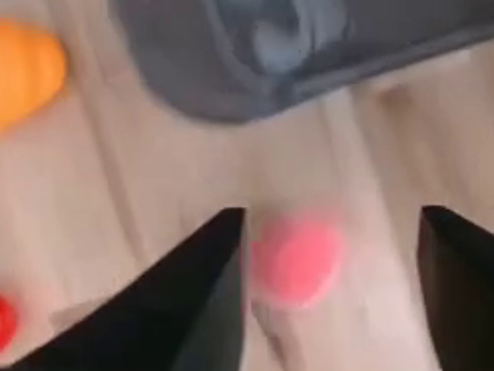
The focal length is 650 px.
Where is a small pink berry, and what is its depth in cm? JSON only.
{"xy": [297, 258], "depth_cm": 23.4}
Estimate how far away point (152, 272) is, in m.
0.08
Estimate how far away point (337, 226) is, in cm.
23.3
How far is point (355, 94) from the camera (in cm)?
23.1
